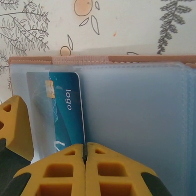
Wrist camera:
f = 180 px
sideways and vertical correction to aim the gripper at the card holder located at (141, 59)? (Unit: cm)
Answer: 2.6 cm to the right, 4.9 cm up
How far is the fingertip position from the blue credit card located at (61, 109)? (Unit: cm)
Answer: 2.9 cm
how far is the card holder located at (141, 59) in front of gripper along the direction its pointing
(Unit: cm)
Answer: 0.9 cm
